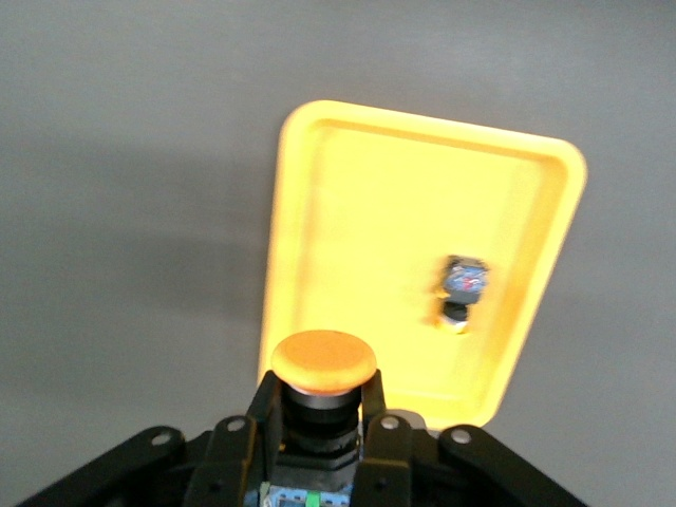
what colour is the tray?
The tray is yellow.

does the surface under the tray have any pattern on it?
No, it looks plain grey with some soft shading and no clear pattern.

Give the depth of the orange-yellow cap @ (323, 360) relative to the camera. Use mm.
147 mm.

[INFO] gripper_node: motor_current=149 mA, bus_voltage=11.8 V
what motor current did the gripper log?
The gripper logged a motor current of 149 mA.

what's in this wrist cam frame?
A black gripper holds a part with a rounded cap above a tray on a plain surface, and another small part lies in the tray.

